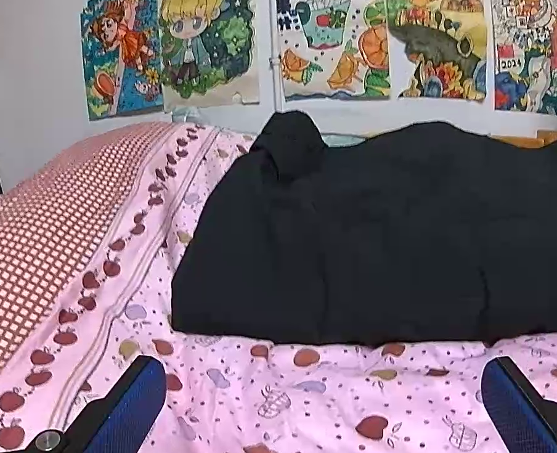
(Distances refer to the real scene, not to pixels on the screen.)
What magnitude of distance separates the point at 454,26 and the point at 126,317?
3.079ft

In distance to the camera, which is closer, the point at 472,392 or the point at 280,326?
the point at 472,392

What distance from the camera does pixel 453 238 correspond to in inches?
10.33

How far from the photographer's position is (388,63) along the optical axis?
845 millimetres

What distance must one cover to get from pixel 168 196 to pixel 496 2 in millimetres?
917

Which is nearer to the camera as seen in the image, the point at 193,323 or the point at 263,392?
the point at 263,392

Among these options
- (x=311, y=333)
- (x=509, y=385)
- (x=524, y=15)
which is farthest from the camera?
(x=524, y=15)

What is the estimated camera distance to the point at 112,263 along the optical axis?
342 mm

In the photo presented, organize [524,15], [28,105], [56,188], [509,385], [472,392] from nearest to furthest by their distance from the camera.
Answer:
[509,385] → [472,392] → [56,188] → [524,15] → [28,105]

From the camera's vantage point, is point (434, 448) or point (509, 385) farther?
point (434, 448)

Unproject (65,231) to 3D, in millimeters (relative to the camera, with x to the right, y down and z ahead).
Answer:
(-223, 2, 354)

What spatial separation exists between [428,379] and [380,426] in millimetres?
57

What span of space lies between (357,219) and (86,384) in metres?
0.230

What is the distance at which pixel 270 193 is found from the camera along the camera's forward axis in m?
0.334

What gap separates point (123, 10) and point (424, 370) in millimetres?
1065

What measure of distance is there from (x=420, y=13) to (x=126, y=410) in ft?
3.218

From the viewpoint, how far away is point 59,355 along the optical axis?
22.6cm

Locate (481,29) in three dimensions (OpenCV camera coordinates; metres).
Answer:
(0.495, -0.513, 0.772)

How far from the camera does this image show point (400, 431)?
18.2cm

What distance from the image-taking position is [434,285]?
25.9cm

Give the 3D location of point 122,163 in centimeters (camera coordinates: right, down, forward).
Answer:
(-21.1, -8.6, 47.8)

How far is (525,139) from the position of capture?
802mm

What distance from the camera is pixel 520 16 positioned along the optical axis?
0.737 meters
